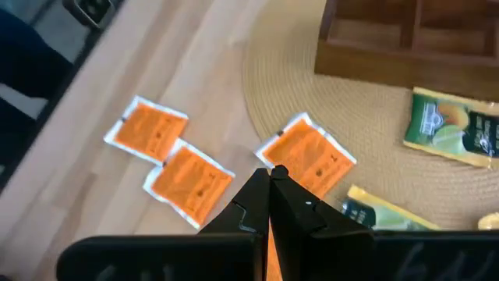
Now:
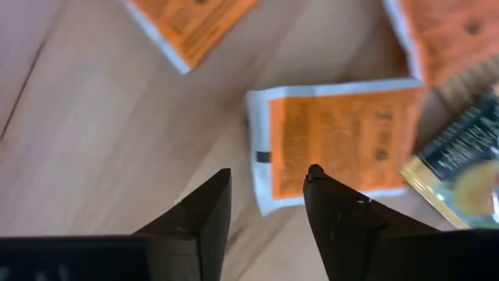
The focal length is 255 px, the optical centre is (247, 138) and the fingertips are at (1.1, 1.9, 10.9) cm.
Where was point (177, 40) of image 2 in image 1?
[192, 214]
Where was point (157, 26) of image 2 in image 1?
[183, 210]
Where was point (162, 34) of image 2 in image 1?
[186, 213]
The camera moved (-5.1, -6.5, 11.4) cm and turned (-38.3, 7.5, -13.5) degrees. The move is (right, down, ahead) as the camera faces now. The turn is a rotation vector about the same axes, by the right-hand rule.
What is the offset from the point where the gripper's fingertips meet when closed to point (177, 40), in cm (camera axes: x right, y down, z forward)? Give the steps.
Match in image 1: (192, 214)
Lens distortion: small
With the camera's turn undone = (192, 214) rotated by (38.3, -7.5, 13.5) degrees = (155, 16)
Disparity in y = 16 - 40 = -24 px
Pixels from centre = 16 - 138 = -122 px
Depth = (focal length * move down - pixels from centre * move ahead) / disparity = (255 * (-6.5) - (-122) * 11.4) / (-24) = (-1657.5 - (-1390.8)) / (-24) = -266.7 / (-24) = 11.1 cm
Right of the camera = (x - centre x) * depth / focal length = (177 - 247) * 11.1 / 255 = -3.0 cm
Down from the camera = (y - centre y) * depth / focal length = (40 - 138) * 11.1 / 255 = -4.3 cm
Offset = (right, down, depth) - fingertips = (-3.0, -4.3, 11.1) - (1.1, 1.9, 10.9) = (-4.1, -6.2, 0.2) cm
If I closed now, would that point be between the fingertips? no
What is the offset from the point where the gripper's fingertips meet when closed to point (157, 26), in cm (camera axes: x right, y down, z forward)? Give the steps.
Match in image 1: (183, 210)
Lens distortion: small, but the parallax is too slight for a reliable depth
Depth by eye ~ 11.1 cm
Right of the camera = (x - centre x) * depth / focal length = (157 - 247) * 11.1 / 255 = -3.9 cm
Down from the camera = (y - centre y) * depth / focal length = (26 - 138) * 11.1 / 255 = -4.9 cm
Offset = (right, down, depth) - fingertips = (-3.9, -4.9, 11.1) - (1.1, 1.9, 10.9) = (-5.0, -6.8, 0.2) cm
If I closed now, would that point be between the fingertips? no
